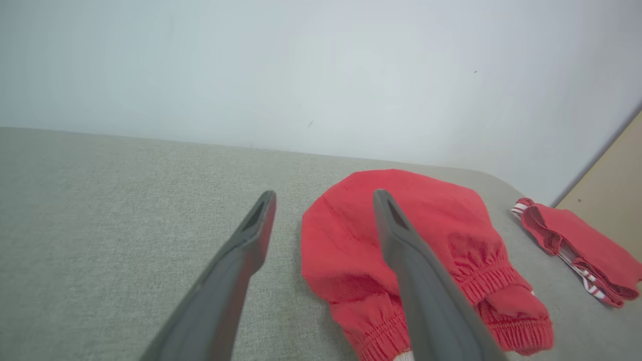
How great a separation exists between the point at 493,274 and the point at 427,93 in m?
0.538

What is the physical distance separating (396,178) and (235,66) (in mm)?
382

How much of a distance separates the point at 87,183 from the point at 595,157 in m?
1.502

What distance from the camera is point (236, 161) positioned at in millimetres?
328

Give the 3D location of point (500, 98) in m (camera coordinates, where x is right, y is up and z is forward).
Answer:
(0.494, 0.254, 0.662)

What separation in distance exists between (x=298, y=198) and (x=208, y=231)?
107 mm

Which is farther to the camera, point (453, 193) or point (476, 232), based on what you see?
point (453, 193)

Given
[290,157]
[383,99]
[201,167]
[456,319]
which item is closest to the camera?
[456,319]

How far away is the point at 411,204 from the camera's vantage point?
0.178 m

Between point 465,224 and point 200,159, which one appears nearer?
point 465,224

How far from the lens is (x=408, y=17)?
478 millimetres

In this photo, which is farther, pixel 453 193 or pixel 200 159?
pixel 200 159

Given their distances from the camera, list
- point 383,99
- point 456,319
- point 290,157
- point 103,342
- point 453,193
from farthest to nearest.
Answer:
point 383,99 > point 290,157 > point 453,193 > point 103,342 > point 456,319

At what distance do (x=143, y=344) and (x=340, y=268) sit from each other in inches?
5.00

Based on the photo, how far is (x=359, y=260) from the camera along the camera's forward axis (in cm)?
16.8

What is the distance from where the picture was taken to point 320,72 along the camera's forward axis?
490 millimetres

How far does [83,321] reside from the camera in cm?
13.7

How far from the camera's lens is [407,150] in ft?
2.201

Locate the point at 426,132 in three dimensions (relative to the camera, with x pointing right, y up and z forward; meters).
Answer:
(0.281, 0.155, 0.656)

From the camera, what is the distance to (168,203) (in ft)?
0.743

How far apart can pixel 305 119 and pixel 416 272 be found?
50.4 cm

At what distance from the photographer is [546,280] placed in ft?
0.959

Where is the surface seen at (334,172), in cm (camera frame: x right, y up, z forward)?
(1.9, 2.6, 36.6)
